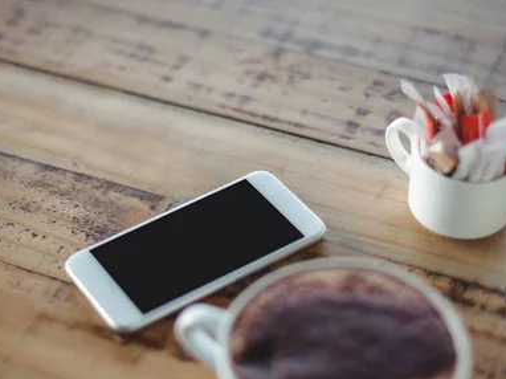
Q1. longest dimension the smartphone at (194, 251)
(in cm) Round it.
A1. 14

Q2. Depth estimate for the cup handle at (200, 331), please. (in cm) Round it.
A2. 68

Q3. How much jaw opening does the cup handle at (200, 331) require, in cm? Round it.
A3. 2

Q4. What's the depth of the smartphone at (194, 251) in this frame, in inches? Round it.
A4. 30

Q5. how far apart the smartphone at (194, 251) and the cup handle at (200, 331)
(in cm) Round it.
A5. 10

